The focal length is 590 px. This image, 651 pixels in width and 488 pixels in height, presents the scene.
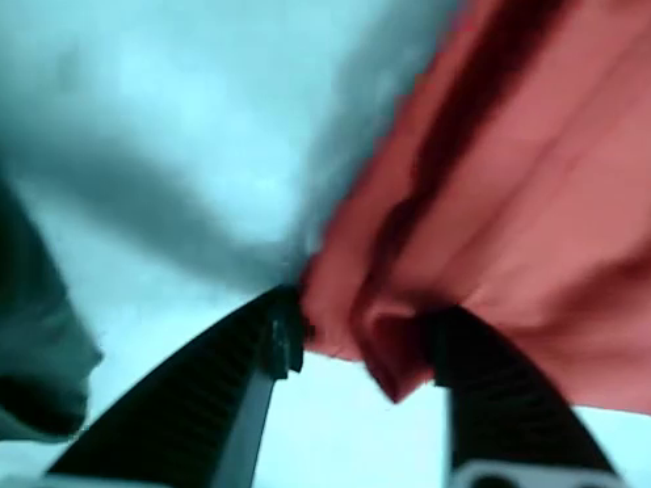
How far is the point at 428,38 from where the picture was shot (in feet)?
0.268

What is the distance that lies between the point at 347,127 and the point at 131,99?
1.35 inches

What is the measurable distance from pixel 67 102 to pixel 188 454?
2.24 inches

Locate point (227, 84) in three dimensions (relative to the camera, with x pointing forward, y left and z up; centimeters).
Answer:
(9.0, 1.5, 2.4)

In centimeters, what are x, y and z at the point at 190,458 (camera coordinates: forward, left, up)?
(8.6, 1.9, -3.1)

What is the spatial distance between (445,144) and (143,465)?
66 mm

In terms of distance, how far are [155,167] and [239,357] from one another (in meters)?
0.037

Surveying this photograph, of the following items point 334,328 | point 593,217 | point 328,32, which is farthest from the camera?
point 334,328

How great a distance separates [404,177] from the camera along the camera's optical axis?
0.336ft

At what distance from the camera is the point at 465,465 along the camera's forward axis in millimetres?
83

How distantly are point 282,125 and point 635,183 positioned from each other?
0.059 m

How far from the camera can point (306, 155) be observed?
10.1cm

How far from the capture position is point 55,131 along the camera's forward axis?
0.324ft

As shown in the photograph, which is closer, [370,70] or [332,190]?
[370,70]

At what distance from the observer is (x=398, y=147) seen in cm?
9.7

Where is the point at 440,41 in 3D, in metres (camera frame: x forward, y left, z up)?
(0.082, -0.016, 0.028)

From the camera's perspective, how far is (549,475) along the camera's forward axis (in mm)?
81

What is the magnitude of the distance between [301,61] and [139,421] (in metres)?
0.060

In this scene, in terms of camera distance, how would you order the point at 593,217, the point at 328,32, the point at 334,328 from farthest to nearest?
the point at 334,328, the point at 593,217, the point at 328,32

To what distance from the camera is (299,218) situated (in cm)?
11.4

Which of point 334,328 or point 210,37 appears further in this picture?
point 334,328

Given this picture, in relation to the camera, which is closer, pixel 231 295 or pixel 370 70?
pixel 370 70

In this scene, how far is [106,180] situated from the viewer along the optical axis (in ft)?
0.352
